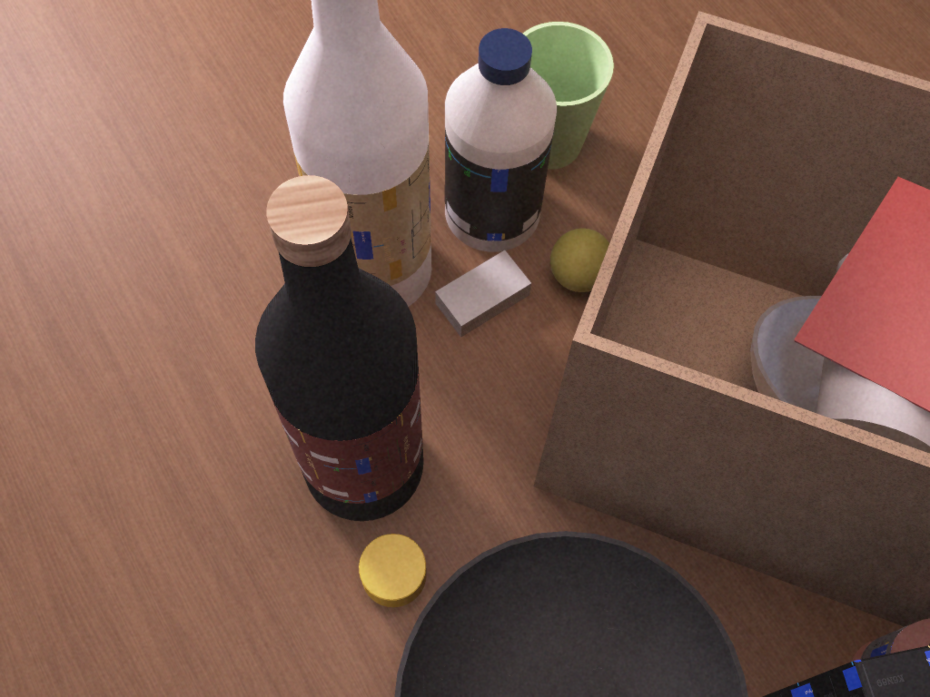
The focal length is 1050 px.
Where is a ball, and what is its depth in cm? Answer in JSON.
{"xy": [578, 259], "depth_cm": 68.0}
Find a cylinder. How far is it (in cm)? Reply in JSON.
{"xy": [392, 570], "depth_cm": 61.2}
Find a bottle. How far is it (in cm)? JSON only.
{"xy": [340, 359], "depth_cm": 45.5}
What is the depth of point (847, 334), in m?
0.525
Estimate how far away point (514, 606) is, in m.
0.614
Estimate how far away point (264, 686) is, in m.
0.606
